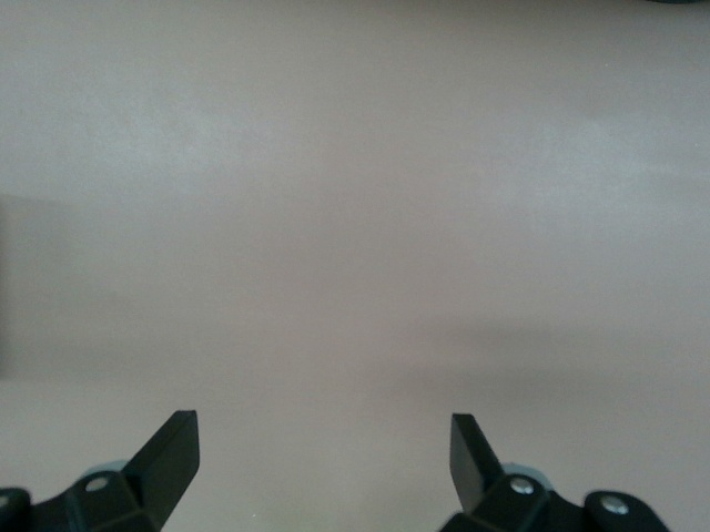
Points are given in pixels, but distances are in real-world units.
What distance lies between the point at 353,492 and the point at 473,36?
66.8 centimetres

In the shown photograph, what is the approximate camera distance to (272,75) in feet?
1.830

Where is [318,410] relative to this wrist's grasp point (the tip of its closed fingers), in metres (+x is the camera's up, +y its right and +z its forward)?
(-0.147, -0.045, 0.457)

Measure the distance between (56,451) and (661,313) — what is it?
0.902 m

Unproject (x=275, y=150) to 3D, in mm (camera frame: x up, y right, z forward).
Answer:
(156, -109, 570)

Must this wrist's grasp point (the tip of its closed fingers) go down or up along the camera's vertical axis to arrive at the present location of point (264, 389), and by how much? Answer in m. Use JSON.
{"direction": "down", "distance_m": 0.115}

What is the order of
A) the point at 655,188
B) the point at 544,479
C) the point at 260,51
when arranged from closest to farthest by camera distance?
the point at 260,51
the point at 655,188
the point at 544,479

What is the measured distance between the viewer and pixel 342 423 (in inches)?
24.60

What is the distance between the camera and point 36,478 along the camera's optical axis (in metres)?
0.616

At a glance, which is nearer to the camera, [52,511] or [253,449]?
[52,511]

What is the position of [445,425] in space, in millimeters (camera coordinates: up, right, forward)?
(-232, 129, 632)

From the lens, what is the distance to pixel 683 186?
23.60 inches

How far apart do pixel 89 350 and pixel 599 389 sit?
0.740 meters

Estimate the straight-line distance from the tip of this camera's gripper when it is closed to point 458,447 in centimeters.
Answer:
5.0

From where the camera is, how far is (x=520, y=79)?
57.1 cm

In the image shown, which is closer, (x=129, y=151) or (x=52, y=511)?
(x=52, y=511)

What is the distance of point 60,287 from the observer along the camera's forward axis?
582 millimetres

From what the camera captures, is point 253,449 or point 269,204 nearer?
point 269,204

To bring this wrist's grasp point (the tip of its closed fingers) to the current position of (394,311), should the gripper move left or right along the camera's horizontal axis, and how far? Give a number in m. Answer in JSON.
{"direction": "right", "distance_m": 0.062}

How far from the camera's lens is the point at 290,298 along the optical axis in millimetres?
597

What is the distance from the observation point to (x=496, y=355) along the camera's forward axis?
24.43 inches

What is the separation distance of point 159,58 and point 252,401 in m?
0.480

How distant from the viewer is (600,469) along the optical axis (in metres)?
0.652

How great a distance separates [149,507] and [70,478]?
665mm

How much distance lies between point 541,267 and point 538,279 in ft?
0.059

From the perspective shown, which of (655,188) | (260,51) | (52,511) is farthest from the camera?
(655,188)

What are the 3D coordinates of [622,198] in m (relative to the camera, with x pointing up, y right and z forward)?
(0.097, 0.373, 0.599)
